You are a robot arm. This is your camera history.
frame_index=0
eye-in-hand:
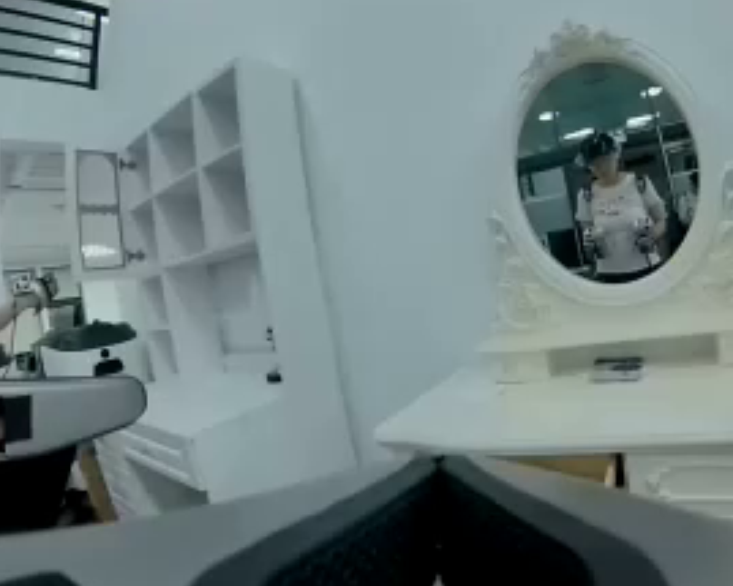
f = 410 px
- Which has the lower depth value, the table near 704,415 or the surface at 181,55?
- The table near 704,415.
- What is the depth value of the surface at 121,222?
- Around 1.91 m.
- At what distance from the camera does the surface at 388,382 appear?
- Around 1.39 m.
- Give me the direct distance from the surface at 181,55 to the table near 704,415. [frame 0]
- Around 2.64 m.
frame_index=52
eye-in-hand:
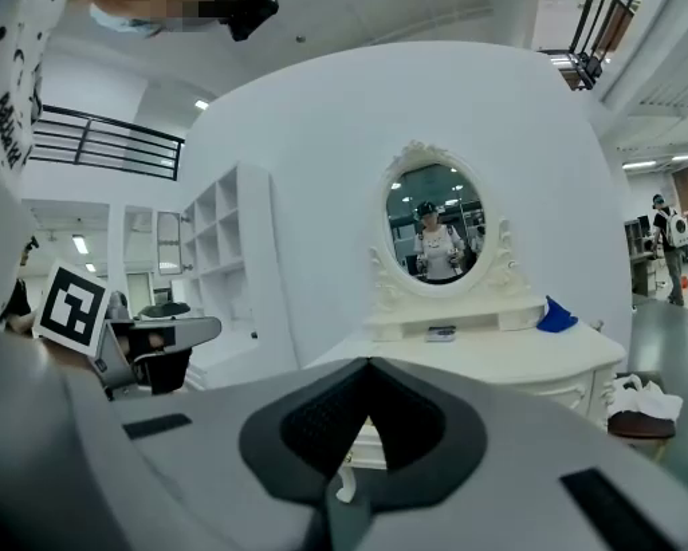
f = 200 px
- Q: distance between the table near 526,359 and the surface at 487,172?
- Around 0.73 m.
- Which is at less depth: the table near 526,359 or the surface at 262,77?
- The table near 526,359.
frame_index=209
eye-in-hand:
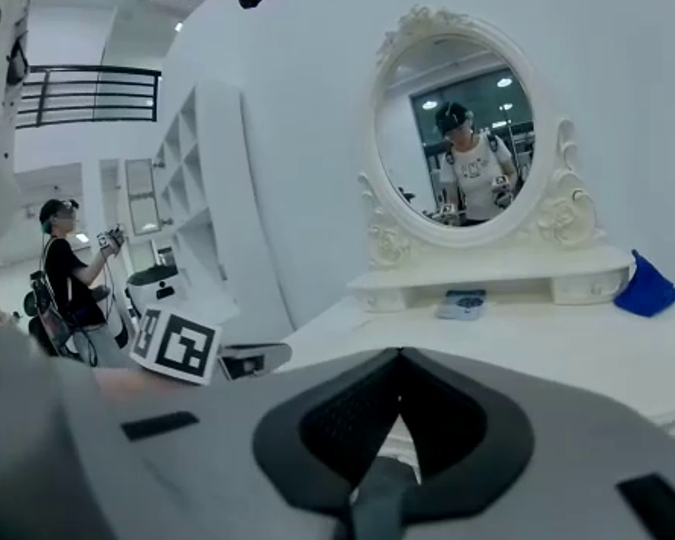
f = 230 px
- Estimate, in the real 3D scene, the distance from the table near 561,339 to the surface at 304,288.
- Around 1.01 m.
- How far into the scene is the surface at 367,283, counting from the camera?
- Around 0.68 m.
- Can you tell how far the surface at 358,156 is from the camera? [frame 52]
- Around 0.97 m.
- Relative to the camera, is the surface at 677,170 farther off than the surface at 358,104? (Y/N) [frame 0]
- N.
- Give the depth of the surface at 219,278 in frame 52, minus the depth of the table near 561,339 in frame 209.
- 1.37 m.
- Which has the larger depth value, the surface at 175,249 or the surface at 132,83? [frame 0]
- The surface at 132,83.
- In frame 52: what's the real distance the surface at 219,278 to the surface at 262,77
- Around 1.98 m.
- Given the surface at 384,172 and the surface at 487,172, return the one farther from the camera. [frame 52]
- The surface at 384,172.
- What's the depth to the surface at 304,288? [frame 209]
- Around 1.13 m.
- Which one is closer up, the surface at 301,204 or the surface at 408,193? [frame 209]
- The surface at 408,193.
